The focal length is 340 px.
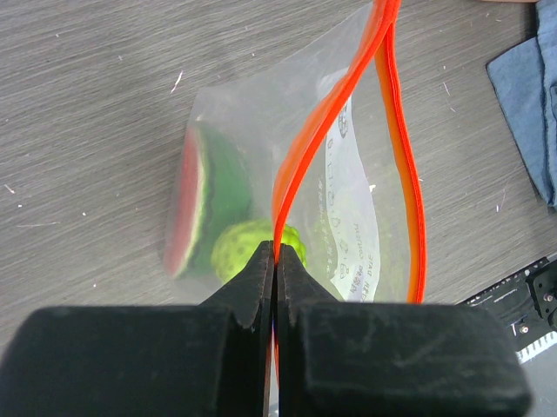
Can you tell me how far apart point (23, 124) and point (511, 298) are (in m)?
0.610

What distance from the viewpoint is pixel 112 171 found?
1.098 ft

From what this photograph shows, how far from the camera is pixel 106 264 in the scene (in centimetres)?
34.2

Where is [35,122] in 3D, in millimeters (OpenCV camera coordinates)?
(-227, -81, 315)

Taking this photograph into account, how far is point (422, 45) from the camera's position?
0.396 metres

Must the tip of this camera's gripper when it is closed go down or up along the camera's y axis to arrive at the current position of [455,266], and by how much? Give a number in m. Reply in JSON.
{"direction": "down", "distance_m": 0.056}

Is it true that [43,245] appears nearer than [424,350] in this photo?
No

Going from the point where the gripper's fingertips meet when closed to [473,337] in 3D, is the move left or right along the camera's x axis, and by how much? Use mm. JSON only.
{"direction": "right", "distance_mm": 21}

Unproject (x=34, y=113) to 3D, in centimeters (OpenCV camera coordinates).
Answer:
(-22.7, -9.0, 31.4)

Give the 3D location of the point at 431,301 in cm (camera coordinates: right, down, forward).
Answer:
(19.6, 11.8, 43.6)

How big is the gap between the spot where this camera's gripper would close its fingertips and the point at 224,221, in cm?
22.3

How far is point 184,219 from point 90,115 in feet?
0.436

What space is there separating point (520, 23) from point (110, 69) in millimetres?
484

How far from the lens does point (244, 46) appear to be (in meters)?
0.351

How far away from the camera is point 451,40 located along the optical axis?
1.323ft

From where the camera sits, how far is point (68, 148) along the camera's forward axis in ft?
1.062

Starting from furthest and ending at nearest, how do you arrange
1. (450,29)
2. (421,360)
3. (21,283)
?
1. (450,29)
2. (21,283)
3. (421,360)

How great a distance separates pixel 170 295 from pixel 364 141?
27.4 cm

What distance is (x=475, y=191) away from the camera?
43.3 cm

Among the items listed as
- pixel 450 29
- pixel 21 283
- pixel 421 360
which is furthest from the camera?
pixel 450 29

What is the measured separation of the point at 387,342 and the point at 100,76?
0.370m

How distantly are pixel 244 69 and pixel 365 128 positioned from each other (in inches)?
5.86

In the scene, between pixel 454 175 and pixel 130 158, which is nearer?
pixel 130 158

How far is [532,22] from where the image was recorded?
0.425 m

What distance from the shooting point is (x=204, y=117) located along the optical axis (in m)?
0.350

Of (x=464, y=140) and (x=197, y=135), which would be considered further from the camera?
(x=464, y=140)

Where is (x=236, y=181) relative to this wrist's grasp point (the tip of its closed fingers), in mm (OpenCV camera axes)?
(-43, -48, 214)
